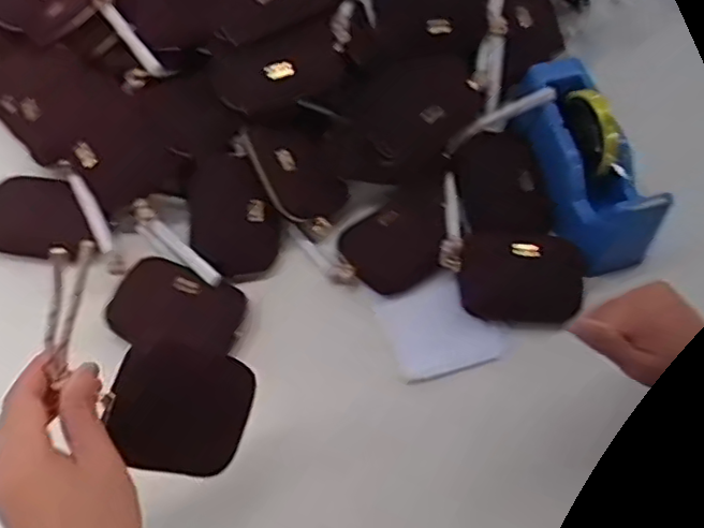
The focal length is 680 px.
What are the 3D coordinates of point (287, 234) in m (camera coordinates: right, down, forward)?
(-0.063, -0.029, 0.660)

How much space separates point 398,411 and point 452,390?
50 mm

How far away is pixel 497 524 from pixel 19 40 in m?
0.706

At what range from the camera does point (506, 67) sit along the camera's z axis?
71.0cm

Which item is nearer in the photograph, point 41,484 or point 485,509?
point 41,484

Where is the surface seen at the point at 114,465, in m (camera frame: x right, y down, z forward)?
(-0.127, 0.108, 0.362)

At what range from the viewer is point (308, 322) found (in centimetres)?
61.3

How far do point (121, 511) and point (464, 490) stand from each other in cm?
32.3

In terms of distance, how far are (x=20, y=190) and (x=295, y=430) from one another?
352 mm

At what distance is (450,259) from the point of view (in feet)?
2.050

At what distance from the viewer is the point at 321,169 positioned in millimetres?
660

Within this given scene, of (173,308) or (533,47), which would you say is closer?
(173,308)

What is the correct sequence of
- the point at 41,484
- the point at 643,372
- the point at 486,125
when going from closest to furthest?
the point at 41,484 → the point at 643,372 → the point at 486,125

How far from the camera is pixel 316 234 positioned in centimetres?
65.9

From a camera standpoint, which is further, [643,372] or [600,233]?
[600,233]

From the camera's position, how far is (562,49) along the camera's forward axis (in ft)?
2.416

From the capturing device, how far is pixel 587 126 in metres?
0.647

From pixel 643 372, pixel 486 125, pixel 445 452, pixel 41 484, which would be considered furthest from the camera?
pixel 486 125

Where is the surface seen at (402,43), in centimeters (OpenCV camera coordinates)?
(5.1, -21.9, 67.0)

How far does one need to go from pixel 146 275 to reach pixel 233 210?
10.2 cm

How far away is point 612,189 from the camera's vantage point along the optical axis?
0.648 m

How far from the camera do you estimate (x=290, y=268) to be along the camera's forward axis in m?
0.646

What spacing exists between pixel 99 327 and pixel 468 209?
368 mm
